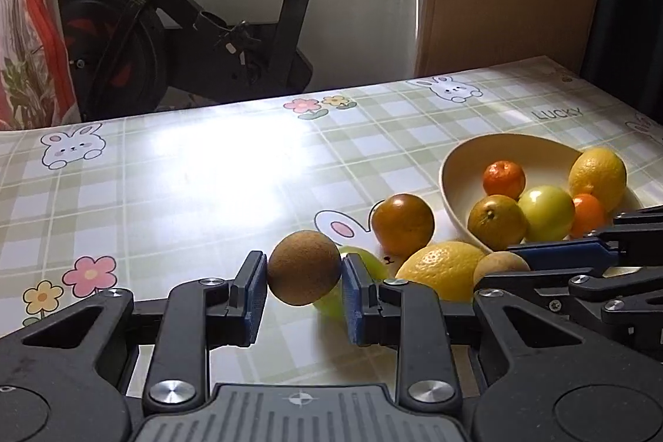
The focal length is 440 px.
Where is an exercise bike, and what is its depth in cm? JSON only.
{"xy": [126, 59], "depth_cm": 113.1}
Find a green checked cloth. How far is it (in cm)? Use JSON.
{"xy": [40, 218], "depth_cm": 31.6}
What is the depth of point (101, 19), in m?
1.071
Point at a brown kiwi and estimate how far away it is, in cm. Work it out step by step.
Position in the image: (305, 258)
Edge pixels: (275, 295), (330, 240)
Span in the image = √((330 - 275)² + (295 - 240)²) = 78 px
True span ≈ 2.6 cm
Distance from the camera = focal length × true span / span in the image = 440 × 2.6 / 78 = 14.7 cm
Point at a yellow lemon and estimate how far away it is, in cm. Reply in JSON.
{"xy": [599, 173], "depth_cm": 30.0}
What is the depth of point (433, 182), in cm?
37.3
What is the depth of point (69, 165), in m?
0.382
